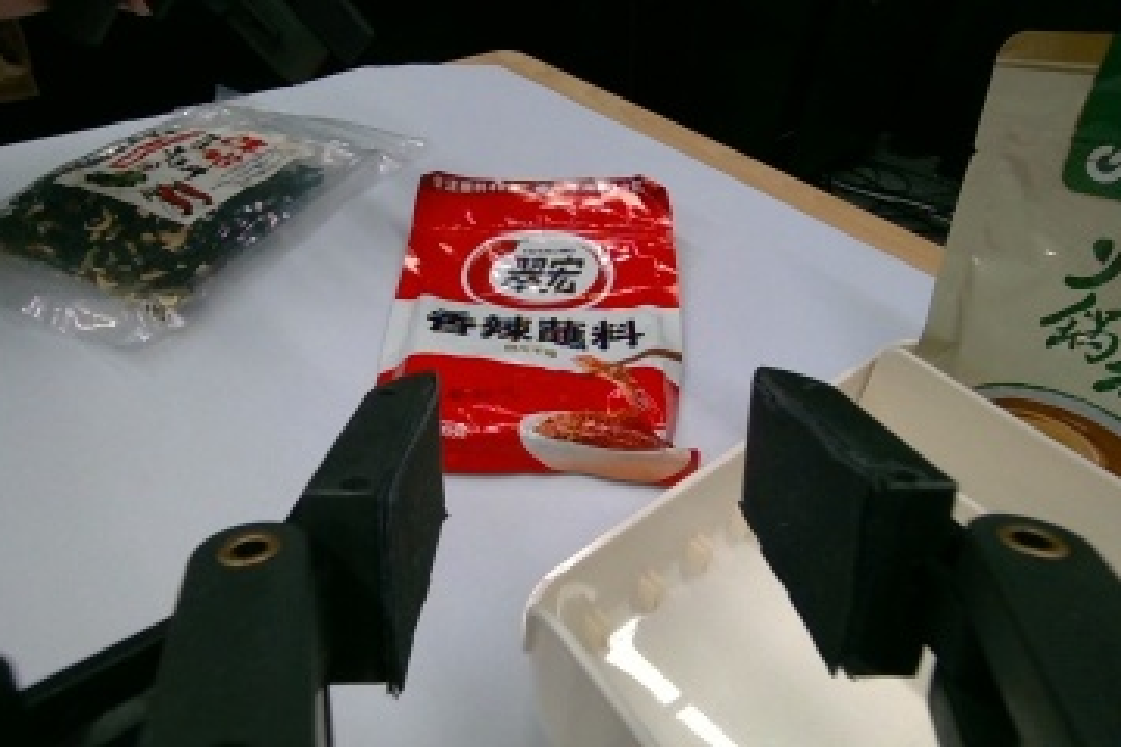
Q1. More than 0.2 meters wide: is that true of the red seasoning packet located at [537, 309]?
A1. no

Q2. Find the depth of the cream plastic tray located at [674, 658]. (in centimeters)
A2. 23.2 centimeters

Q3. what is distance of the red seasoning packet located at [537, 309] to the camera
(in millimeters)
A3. 368 millimeters

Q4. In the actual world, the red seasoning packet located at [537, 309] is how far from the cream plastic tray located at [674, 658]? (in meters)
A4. 0.195 meters

